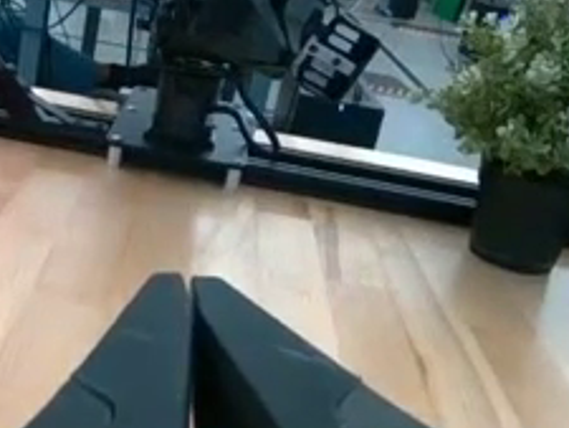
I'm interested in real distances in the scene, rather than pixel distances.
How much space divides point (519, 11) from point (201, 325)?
60.6 cm

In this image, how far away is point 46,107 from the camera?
29.34 inches

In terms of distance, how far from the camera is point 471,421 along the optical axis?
490mm

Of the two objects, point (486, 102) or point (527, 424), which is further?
point (486, 102)

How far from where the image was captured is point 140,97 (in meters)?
0.84

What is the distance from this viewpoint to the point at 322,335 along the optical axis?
0.54 m

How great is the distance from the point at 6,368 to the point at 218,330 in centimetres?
35.3

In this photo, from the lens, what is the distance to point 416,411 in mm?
483

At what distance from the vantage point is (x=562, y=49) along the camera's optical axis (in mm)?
624

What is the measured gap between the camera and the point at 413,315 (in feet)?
1.96

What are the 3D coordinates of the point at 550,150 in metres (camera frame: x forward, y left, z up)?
(0.619, -0.179, 0.044)

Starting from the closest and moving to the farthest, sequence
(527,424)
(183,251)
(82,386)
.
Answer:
(82,386)
(527,424)
(183,251)

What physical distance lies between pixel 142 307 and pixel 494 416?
44.0 cm

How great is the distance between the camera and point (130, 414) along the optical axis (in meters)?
0.07

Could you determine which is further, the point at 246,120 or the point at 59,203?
the point at 246,120

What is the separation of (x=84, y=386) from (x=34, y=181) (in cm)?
62.2

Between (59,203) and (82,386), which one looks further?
(59,203)

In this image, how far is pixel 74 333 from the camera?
1.528 feet

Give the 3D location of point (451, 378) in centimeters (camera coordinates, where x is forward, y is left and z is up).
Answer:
(53.1, -9.7, -9.9)

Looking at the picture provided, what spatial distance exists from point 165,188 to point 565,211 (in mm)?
314

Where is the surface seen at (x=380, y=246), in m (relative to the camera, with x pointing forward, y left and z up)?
(0.703, -0.074, -0.027)

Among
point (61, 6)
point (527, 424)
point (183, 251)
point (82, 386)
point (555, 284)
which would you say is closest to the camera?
point (82, 386)

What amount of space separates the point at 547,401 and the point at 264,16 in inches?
11.69
